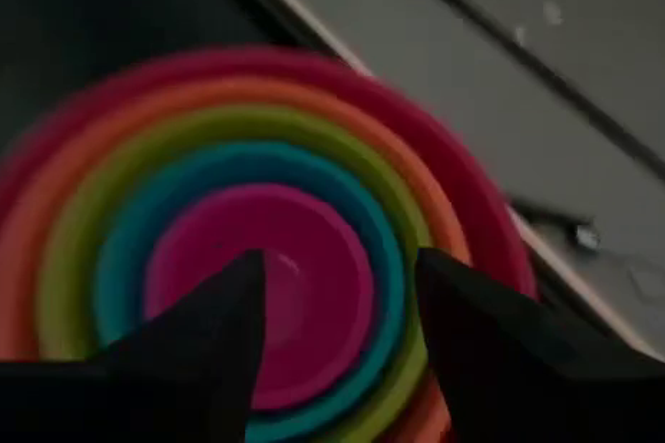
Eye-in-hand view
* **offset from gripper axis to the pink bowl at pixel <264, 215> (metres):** left by 0.027; down by 0.048
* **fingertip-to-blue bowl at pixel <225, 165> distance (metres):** 0.153
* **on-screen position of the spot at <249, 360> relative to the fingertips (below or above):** below
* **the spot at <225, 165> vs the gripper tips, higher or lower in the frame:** higher
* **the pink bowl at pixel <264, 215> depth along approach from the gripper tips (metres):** 0.135
